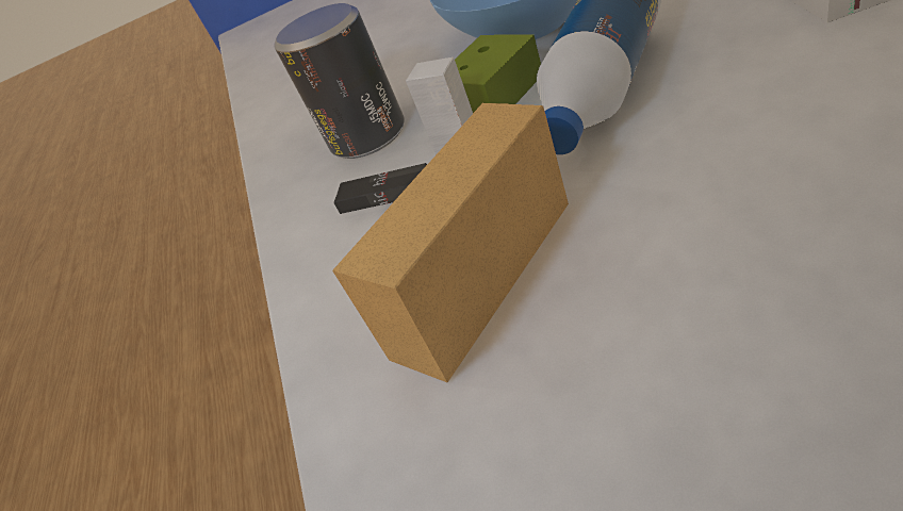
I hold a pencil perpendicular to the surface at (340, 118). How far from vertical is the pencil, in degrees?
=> 90 degrees
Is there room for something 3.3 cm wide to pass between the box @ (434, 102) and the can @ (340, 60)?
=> Yes
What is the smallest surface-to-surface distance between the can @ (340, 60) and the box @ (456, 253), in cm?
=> 15.5 cm
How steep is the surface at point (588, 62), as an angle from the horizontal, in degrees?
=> 38 degrees
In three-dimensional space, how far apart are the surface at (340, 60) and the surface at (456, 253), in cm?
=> 24.2 cm
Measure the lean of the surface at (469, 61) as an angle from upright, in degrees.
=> 88 degrees
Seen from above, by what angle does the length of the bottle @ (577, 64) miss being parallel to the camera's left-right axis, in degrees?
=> 66 degrees
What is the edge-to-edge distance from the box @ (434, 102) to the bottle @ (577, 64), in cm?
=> 5.5 cm
